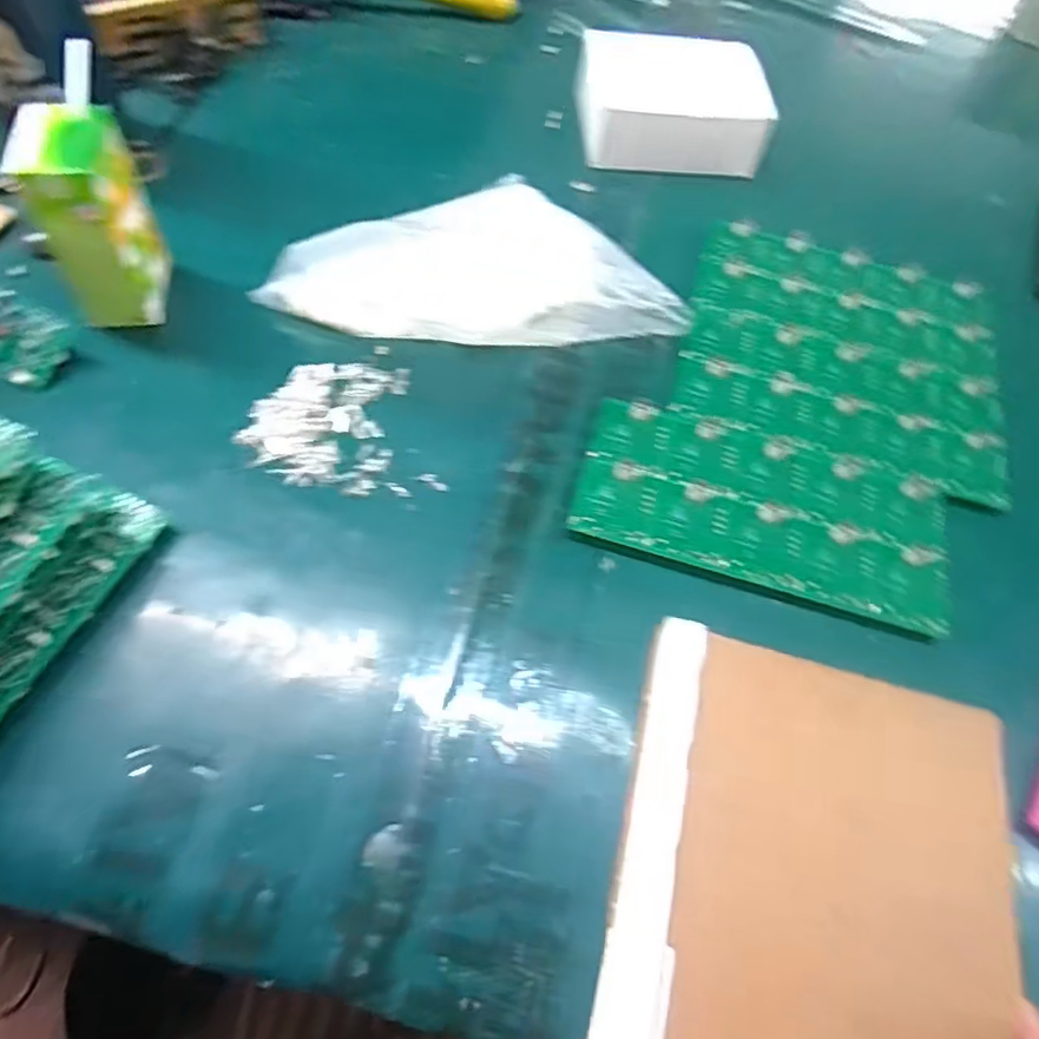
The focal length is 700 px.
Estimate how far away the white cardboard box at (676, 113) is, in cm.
59.5
